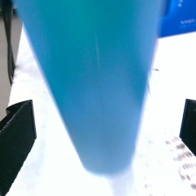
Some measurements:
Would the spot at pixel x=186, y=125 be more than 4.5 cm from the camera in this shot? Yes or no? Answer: Yes.
